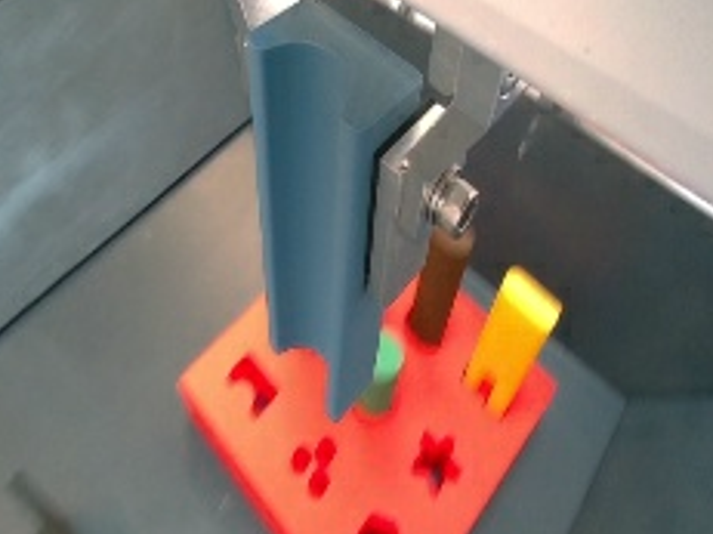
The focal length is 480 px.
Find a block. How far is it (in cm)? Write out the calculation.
Pixel: (526, 313)
Edges: (486, 330), (535, 355)
Size in pixels = sqrt((535 - 486)**2 + (355 - 330)**2) = 55 px
True size ~ 3.8 cm
Distance from the camera = focal length * true size / size in pixels = 480 * 3.8 / 55 = 33.2 cm
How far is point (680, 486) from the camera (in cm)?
36.8
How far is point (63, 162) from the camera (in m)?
0.509
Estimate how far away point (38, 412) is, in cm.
44.7
